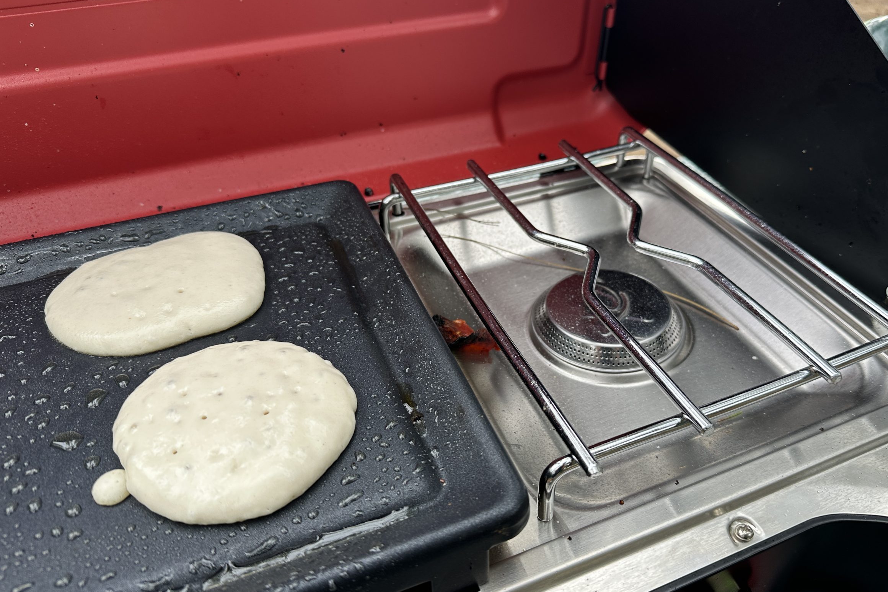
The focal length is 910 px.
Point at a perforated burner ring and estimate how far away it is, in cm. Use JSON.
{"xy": [593, 336], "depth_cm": 45.9}
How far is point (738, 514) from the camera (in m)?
0.382
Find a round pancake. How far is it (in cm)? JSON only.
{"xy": [232, 431], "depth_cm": 36.0}
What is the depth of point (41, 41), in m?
0.452
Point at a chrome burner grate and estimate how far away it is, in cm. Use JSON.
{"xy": [607, 315], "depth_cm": 42.8}
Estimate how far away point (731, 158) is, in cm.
53.8
